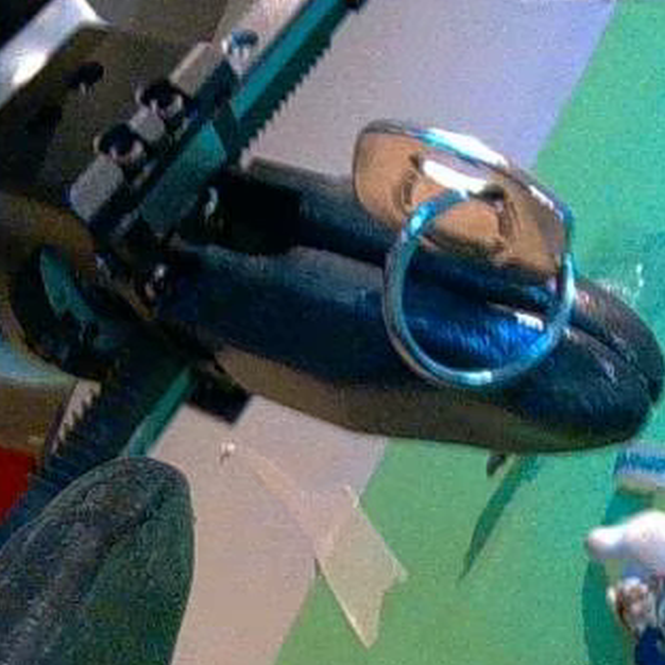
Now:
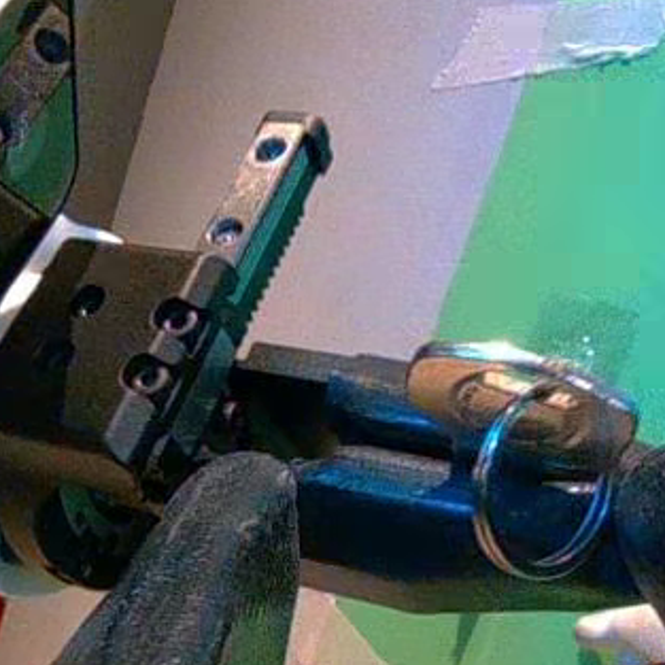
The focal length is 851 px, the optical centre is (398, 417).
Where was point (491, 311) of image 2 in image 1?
hidden
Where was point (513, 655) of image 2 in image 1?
[523, 563]
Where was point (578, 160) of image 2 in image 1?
[658, 87]
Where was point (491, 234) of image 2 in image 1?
[560, 155]
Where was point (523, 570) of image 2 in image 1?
moved
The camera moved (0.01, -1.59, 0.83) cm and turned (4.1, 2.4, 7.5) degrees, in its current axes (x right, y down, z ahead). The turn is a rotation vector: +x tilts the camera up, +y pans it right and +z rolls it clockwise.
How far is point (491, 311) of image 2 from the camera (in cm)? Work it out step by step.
Same point in image 1: hidden, so can't triangulate
Estimated depth ~ 38.7 cm
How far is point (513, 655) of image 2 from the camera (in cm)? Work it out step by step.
Same point in image 1: (523, 563)
Lens distortion: small
Corrected for the turn = (523, 563) rotated by (-4.1, -2.4, -7.5) degrees = (510, 610)
Shift in y = 610 - 655 = -45 px
Pixels from centre = 610 - 417 = 193 px
Depth = (focal length * move down - pixels from centre * move ahead) / shift = (851 * (-1.59) - 193 * 0.83) / (-45) = (-1353.09 - 160.19) / (-45) = -1513.28 / (-45) = 33.6 cm
